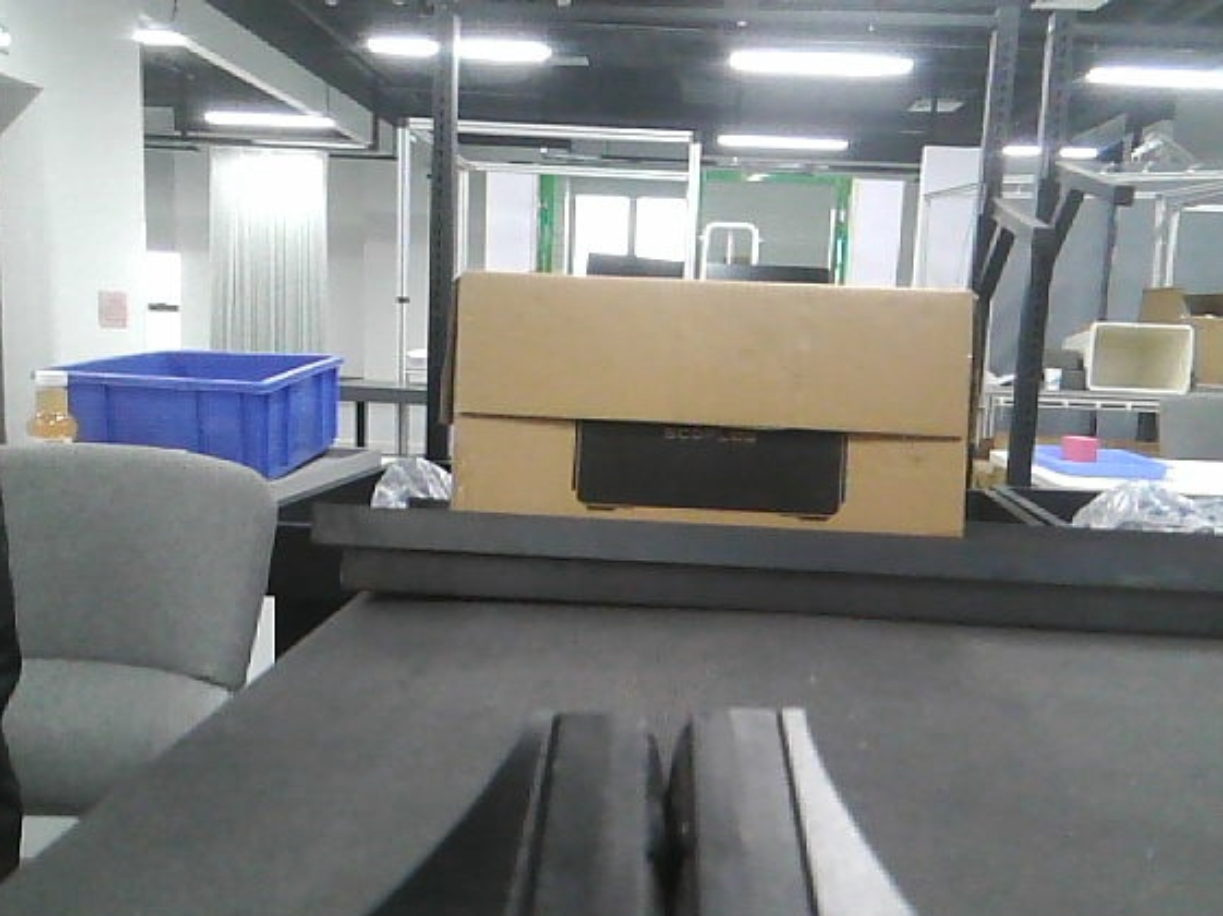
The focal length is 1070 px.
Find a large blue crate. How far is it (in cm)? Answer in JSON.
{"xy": [251, 408], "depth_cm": 154.2}
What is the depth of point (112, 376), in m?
1.54
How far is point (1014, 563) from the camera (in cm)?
93.2
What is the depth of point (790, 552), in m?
0.94
